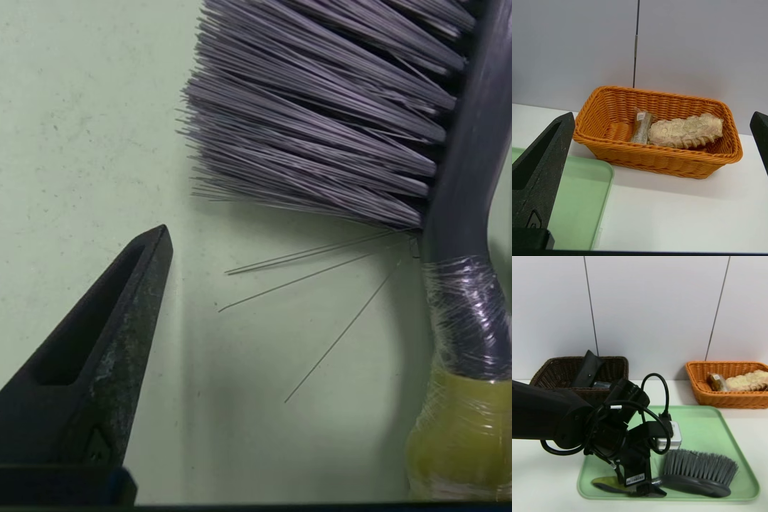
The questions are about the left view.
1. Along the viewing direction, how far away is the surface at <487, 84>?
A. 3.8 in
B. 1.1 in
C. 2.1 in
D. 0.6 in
A
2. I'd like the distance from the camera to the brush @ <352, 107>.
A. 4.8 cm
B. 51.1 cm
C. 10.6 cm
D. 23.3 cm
C
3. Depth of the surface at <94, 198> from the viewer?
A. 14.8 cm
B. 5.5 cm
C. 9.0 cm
A
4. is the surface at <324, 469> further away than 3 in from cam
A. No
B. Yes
B
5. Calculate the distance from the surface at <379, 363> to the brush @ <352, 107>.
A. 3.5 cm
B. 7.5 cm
B
